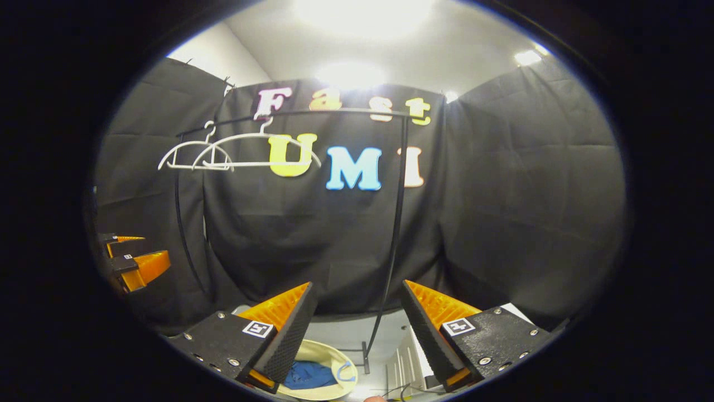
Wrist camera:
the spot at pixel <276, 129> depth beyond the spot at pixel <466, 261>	20.9 cm.
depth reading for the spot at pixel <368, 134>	106.1 cm.
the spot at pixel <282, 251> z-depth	97.2 cm.
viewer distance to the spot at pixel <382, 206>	107.0 cm.
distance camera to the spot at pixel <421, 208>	110.5 cm.
